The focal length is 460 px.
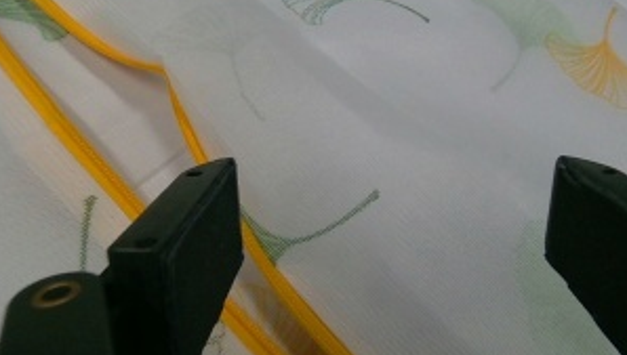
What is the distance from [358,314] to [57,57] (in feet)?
0.421

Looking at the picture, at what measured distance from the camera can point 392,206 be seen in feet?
0.481

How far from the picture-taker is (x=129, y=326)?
0.227 feet

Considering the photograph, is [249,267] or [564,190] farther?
[249,267]

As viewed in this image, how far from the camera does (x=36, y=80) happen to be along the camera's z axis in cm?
15.2

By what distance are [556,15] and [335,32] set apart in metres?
0.114

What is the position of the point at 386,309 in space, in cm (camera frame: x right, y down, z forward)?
(2.1, 3.8, 13.1)

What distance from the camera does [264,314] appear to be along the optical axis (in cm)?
12.7

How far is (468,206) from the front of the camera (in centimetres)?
15.1

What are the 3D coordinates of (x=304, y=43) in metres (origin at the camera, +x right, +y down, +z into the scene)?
(-0.003, -0.052, 0.174)

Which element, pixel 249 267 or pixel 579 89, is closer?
pixel 249 267

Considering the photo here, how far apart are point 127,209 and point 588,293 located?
0.116 m

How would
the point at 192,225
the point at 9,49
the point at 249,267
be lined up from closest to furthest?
the point at 192,225
the point at 249,267
the point at 9,49

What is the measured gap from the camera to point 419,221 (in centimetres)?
14.6

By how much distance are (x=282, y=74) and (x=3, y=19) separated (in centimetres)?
9.6

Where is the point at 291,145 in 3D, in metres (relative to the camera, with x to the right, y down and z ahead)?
(-0.007, -0.011, 0.152)

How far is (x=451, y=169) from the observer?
0.157 meters

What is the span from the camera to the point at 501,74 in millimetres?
183

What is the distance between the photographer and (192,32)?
0.170 meters

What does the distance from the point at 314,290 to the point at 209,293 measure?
55mm

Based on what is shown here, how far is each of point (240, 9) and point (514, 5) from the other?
12.8 cm

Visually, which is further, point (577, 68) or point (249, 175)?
point (577, 68)

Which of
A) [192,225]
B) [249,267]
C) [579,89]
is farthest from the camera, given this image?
[579,89]
